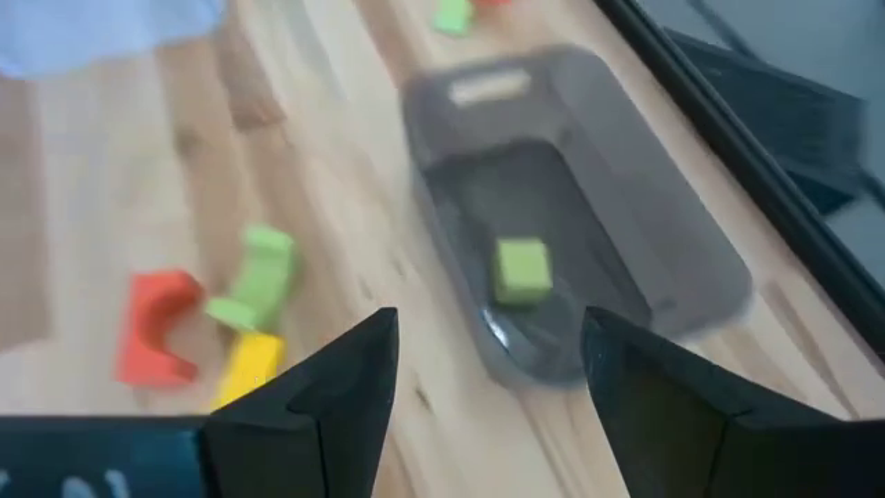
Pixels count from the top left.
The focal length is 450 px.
Which is closer to the gripper's jaws: the green block near (523, 281), or the red block near (163, 291)? Answer in a sentence.
My pick is the green block.
Up or down, in the image from the gripper's camera, to point the fingers at the yellow block near (259, 347)? Tell me briefly.
Down, in the image.
How far forward, along the gripper's axis, is the yellow block near (259, 347) from the tips of the jaws? Tell me briefly.
About 12.1 cm, forward only.
In which direction and by how much should the end effector translate sideways to align with the yellow block near (259, 347)? Tell me briefly.
11.8 cm to the left, approximately.
